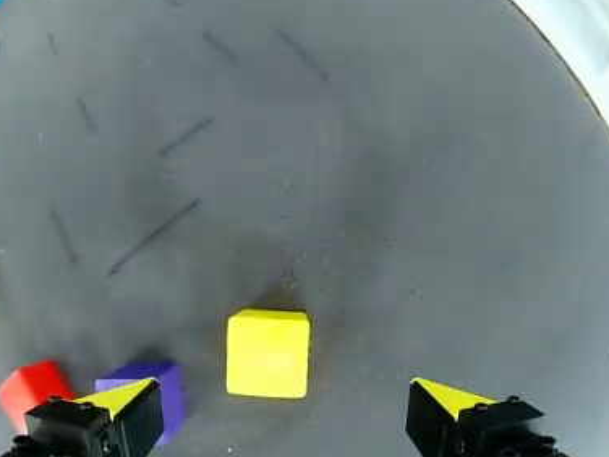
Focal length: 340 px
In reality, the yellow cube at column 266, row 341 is 1.2 inches wide.
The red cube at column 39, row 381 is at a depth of 5.2 inches.
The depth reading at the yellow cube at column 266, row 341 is 4.9 inches.
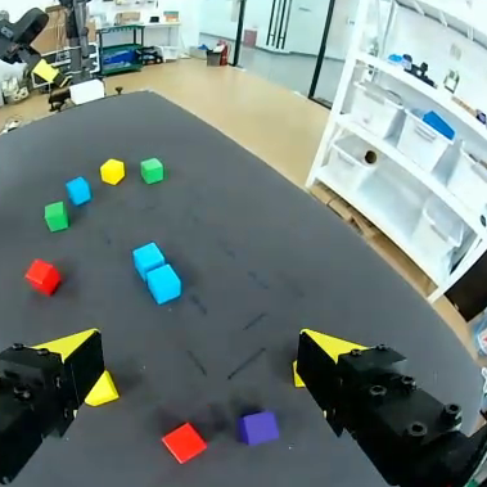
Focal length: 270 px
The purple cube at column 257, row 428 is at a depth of 7.9 inches.
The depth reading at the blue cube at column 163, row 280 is 11.8 inches.
